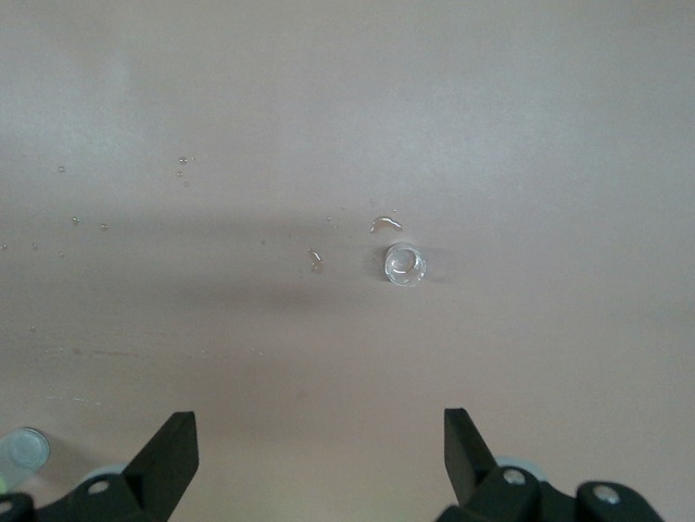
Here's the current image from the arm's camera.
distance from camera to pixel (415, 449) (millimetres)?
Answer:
646 mm
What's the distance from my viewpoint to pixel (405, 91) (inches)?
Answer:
21.4 in
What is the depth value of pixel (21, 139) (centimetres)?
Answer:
57.5 cm
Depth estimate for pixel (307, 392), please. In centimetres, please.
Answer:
63.3 cm
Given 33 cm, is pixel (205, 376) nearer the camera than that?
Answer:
no
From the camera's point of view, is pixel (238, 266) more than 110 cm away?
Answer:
no
